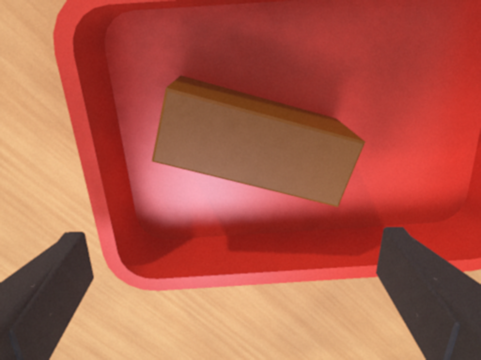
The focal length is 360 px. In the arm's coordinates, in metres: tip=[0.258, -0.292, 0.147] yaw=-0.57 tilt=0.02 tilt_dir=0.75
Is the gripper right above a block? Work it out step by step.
Block: at (255, 142)
Going straight down, the gripper lands at: (234, 189)
Gap right in the image ≈ 0.007 m
Gap up in the image ≈ 0.033 m
Image right, in the arm's axes = (cos(yaw), sin(yaw)) = (cos(-0.57), sin(-0.57)) = (0.842, -0.540)
Image up, in the arm's axes = (-sin(yaw), cos(yaw)) = (0.540, 0.842)
Move = gap right × image right + gap up × image up = 0.007 × (0.842, -0.540) + 0.033 × (0.540, 0.842) = (0.024, 0.024) m
Goal = tip + move = (0.258, -0.292) + (0.024, 0.024) = (0.282, -0.268) m
Length of the move = √(0.024² + 0.024²) = 0.034 m
Lined up (within 0.02 m)? 0.034 ≥ 0.02, so no
